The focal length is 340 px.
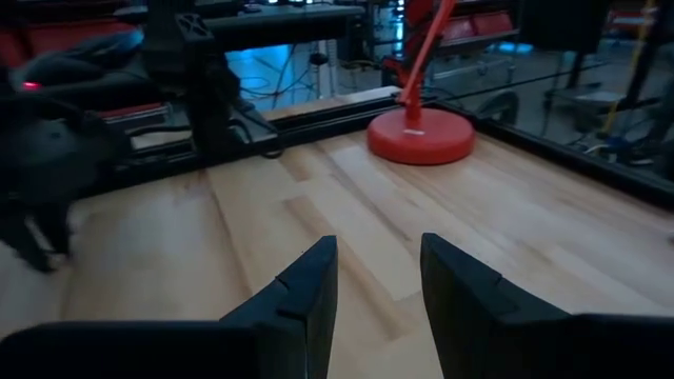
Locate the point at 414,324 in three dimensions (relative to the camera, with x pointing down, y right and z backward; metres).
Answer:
(0.093, 0.052, -0.238)

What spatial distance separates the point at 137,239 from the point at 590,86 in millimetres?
3522

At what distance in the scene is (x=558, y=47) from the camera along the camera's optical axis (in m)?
3.178

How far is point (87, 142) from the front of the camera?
24.6 centimetres

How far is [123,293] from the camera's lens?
0.902 ft

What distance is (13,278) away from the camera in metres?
0.296

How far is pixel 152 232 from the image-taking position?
1.128ft

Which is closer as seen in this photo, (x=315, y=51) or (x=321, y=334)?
(x=321, y=334)

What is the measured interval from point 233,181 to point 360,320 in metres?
0.254

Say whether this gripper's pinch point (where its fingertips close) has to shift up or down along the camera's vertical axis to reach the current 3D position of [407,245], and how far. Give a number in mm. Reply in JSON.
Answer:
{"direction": "down", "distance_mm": 31}

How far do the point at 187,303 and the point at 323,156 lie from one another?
0.873ft

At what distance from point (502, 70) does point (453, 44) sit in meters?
1.002

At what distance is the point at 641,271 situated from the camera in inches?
10.60

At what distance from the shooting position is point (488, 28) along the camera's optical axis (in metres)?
3.188

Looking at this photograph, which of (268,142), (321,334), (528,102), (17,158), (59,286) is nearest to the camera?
(321,334)

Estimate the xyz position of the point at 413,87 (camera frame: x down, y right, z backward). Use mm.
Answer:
(-140, 100, -464)

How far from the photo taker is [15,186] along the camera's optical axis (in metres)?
0.230

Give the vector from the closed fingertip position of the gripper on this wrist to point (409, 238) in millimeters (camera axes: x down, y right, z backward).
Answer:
(25, 54, -208)

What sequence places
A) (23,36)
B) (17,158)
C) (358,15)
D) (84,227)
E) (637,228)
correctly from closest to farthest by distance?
(17,158) < (637,228) < (84,227) < (358,15) < (23,36)

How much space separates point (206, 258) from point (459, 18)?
3.340 meters

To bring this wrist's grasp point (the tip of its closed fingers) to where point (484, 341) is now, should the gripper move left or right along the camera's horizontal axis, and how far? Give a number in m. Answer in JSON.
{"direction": "right", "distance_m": 0.017}

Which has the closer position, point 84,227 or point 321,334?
point 321,334

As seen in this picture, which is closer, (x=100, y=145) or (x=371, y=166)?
(x=100, y=145)

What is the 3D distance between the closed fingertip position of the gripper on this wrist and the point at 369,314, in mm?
155

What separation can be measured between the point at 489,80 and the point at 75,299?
400.7 centimetres

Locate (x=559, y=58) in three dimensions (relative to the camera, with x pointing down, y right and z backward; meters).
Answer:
(-1.371, 2.274, -3.510)

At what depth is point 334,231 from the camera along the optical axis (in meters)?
0.331
